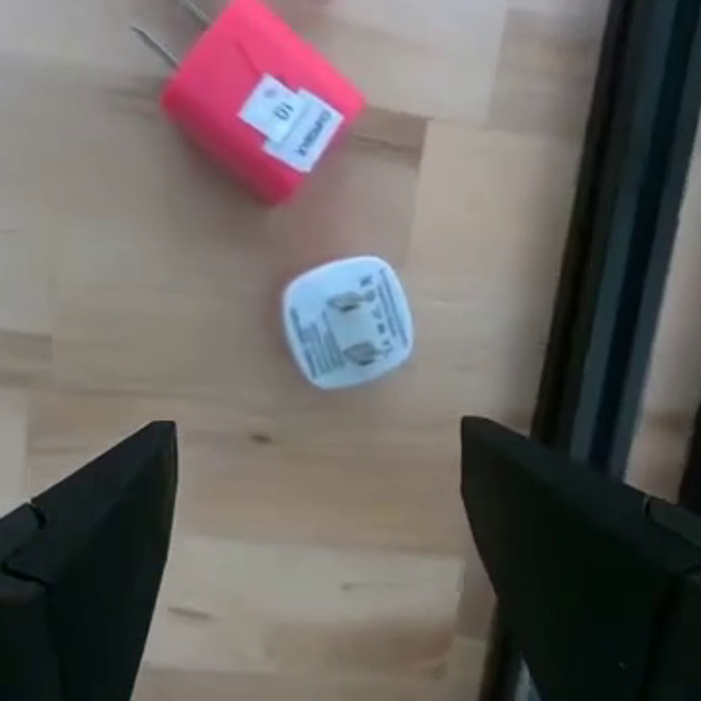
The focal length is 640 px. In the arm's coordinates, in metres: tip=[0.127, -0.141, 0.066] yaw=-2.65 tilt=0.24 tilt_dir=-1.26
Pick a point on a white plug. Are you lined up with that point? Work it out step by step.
White plug: pixel (349, 324)
Going straight down, the gripper lands at: (295, 375)
Error right in the image ~ 0.010 m
Error up in the image ~ 0.019 m
Image right, in the arm's axes = (cos(yaw), sin(yaw)) = (cos(-2.65), sin(-2.65)) = (-0.882, -0.472)
Image up, in the arm's axes = (-sin(yaw), cos(yaw)) = (0.472, -0.882)
Move = error right * image right + error up * image up = 0.010 * (-0.882, -0.472) + 0.019 * (0.472, -0.882) = (0.000, -0.021) m
Goal = tip + move = (0.127, -0.141) + (0.000, -0.021) = (0.127, -0.162) m
Distance to move = sqrt(0.000**2 + (-0.021)**2) = 0.021 m
Lined up (within 0.02 m)? 0.021 >= 0.02, so no
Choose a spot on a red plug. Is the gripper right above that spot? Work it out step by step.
Red plug: pixel (261, 98)
Going straight down, the gripper lands at: (295, 375)
Error right in the image ~ -0.011 m
Error up in the image ~ 0.070 m
Image right, in the arm's axes = (cos(yaw), sin(yaw)) = (cos(-2.65), sin(-2.65)) = (-0.882, -0.472)
Image up, in the arm's axes = (-sin(yaw), cos(yaw)) = (0.472, -0.882)
Move = error right * image right + error up * image up = -0.011 * (-0.882, -0.472) + 0.070 * (0.472, -0.882) = (0.043, -0.057) m
Goal = tip + move = (0.127, -0.141) + (0.043, -0.057) = (0.170, -0.198) m
Distance to move = sqrt(0.043**2 + (-0.057)**2) = 0.071 m
Lined up (within 0.02 m)? 0.071 >= 0.02, so no
